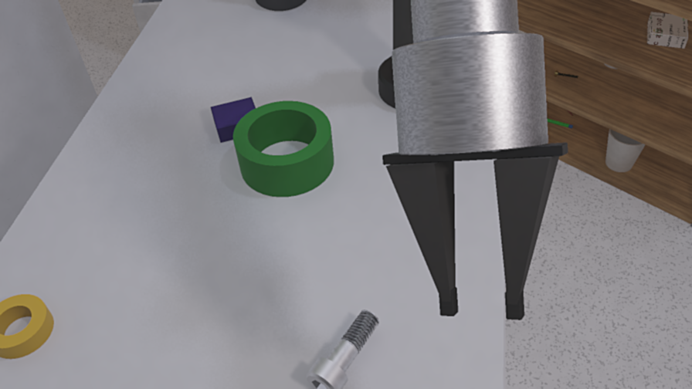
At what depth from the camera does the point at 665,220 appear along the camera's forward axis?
148.9 cm

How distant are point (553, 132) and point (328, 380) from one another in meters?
1.310

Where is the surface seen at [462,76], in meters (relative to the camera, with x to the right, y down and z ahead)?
(0.058, -0.058, 0.328)

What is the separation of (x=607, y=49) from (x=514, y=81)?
120.1 cm

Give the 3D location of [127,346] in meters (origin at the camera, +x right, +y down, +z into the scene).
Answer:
(-0.199, 0.139, 0.604)

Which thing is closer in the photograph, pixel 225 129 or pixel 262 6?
pixel 225 129

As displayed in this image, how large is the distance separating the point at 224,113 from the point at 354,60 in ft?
0.671

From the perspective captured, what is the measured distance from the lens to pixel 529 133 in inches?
13.25

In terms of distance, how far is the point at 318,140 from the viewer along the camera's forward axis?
0.711 m

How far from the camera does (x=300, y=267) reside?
0.656 meters

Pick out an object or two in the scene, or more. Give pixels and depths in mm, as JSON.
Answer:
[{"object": "bolt", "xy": [343, 353], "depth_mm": 559}, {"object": "block", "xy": [230, 116], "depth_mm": 784}]

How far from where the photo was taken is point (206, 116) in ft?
2.713

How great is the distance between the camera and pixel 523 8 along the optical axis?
1.531 m

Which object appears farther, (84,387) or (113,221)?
(113,221)

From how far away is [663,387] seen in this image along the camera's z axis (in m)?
1.217

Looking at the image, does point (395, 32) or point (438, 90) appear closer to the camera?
point (438, 90)

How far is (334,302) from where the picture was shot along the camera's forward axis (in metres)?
0.625

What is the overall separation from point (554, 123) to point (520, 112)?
145.7 centimetres
